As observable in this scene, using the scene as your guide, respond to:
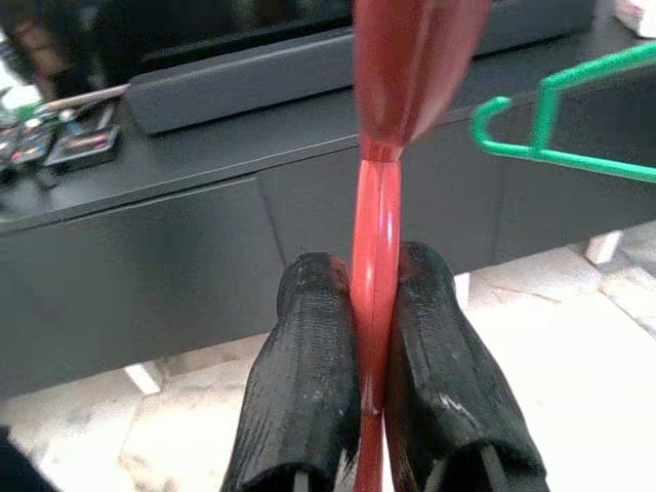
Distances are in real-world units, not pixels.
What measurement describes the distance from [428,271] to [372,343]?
0.061 ft

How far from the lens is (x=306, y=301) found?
74 mm

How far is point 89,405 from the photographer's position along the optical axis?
1006 mm

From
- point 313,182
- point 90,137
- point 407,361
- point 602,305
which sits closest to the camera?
point 407,361

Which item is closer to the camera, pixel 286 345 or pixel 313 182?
pixel 286 345

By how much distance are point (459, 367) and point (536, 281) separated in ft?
3.779

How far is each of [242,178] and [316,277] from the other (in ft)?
1.720

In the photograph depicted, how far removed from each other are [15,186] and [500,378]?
769 mm

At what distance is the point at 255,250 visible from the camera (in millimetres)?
663

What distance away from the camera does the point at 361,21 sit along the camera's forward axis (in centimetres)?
6.1

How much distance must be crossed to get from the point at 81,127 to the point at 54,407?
715 millimetres

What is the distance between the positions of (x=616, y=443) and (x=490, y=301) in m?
0.386

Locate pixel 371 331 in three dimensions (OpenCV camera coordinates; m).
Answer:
(0.007, 0.016, 0.075)

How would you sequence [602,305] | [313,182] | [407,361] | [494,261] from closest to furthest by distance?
[407,361]
[313,182]
[494,261]
[602,305]

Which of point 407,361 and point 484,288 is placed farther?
point 484,288

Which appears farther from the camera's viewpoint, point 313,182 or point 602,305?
point 602,305

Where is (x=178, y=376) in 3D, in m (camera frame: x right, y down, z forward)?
(-0.379, 0.326, 1.027)

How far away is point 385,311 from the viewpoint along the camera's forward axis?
0.076 meters

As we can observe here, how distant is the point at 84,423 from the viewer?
97.1cm

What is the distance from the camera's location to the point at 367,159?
0.255 feet

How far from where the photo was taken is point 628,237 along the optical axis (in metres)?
1.146

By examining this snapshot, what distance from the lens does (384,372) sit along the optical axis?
3.01 inches

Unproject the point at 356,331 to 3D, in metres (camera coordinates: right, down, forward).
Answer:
(0.005, 0.016, 0.076)
